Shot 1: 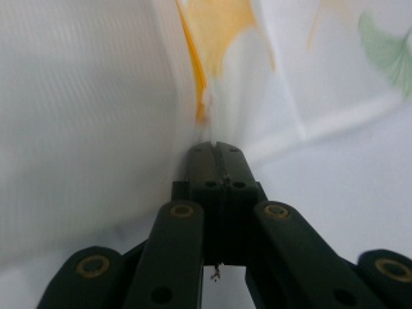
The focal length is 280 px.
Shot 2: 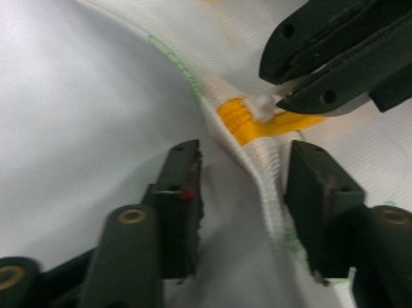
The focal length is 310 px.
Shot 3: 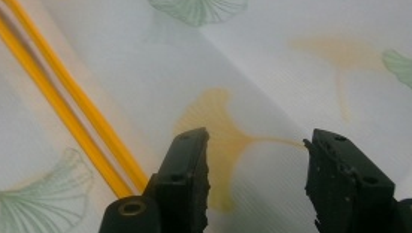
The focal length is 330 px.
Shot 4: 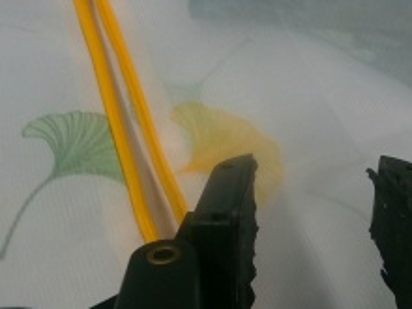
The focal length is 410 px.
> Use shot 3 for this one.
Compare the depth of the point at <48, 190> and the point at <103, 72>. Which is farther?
point at <103, 72>
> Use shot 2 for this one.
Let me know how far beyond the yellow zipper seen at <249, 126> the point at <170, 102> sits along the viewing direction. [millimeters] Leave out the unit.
30
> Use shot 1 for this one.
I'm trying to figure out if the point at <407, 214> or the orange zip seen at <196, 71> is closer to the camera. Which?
orange zip seen at <196, 71>
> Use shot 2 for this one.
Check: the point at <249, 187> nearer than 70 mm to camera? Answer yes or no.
no
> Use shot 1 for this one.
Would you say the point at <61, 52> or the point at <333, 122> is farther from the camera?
point at <333, 122>
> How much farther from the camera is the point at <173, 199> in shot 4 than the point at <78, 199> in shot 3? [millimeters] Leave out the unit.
22
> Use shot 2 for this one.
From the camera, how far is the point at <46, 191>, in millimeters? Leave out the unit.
103
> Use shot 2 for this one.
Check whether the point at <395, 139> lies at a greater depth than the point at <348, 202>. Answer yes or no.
yes
